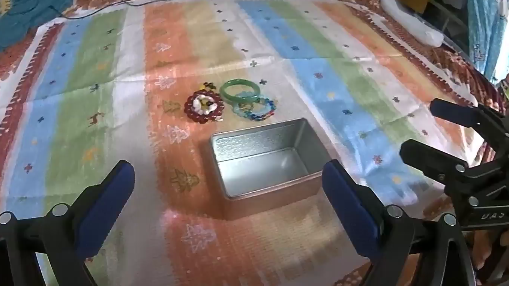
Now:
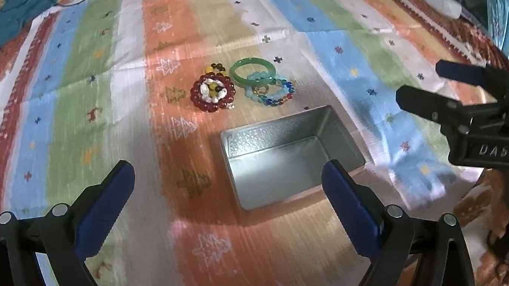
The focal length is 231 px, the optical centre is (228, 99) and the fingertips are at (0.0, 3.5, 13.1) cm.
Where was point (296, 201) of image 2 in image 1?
[275, 200]
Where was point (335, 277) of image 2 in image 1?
[310, 268]
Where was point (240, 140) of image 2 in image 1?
[227, 145]
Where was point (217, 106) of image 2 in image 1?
[208, 118]
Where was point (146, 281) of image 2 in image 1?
[137, 265]
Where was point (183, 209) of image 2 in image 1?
[174, 201]
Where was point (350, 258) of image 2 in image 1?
[325, 251]
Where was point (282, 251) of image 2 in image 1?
[262, 243]
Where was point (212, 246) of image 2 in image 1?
[199, 235]
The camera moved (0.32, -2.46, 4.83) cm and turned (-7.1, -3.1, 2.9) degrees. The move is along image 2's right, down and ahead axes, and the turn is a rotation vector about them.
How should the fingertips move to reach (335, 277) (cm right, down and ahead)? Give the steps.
Match in image 1: (310, 268)
Lens distortion: too large to triangulate
Depth by eye ≈ 17.0 cm
Right of the camera ≈ 11.4 cm
Down from the camera ≈ 19.0 cm
From the fingertips = (right, down, depth) − fingertips = (11.4, 19.0, 17.0) − (0.0, 3.5, 13.1) = (11.4, 15.5, 3.9) cm
Between the fingers? no
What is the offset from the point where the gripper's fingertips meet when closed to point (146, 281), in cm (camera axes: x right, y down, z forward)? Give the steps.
Match in image 1: (137, 265)
Lens distortion: too large to triangulate
Depth by eye ≈ 17.5 cm
Right of the camera ≈ -8.6 cm
Down from the camera ≈ 19.3 cm
From the fingertips = (right, down, depth) − fingertips = (-8.6, 19.3, 17.5) − (0.0, 3.5, 13.1) = (-8.6, 15.8, 4.4) cm
Between the fingers? no
